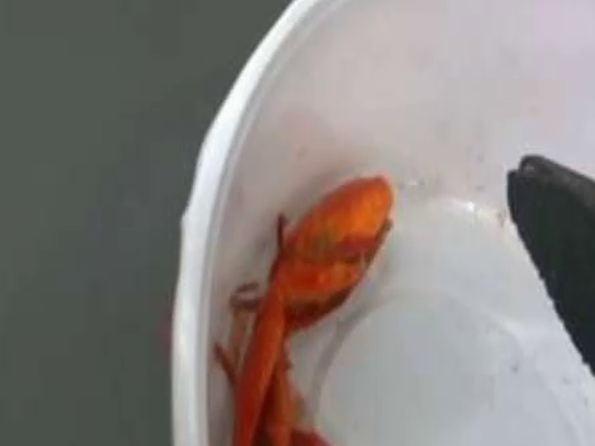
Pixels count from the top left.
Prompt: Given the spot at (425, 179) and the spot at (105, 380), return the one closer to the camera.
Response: the spot at (105, 380)

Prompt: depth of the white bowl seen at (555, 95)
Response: 247 millimetres

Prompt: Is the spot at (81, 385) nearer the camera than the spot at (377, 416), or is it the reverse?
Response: the spot at (81, 385)

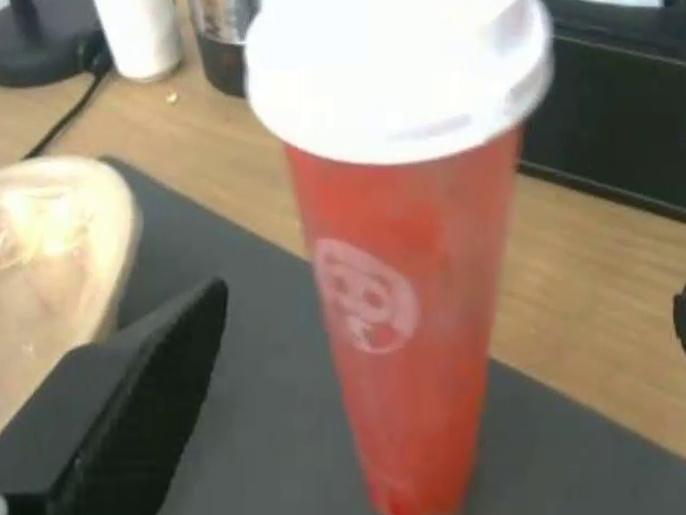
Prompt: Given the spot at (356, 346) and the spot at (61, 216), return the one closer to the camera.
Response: the spot at (356, 346)

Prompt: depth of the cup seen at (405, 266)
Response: 157 millimetres

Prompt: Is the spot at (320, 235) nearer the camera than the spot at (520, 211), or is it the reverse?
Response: the spot at (320, 235)

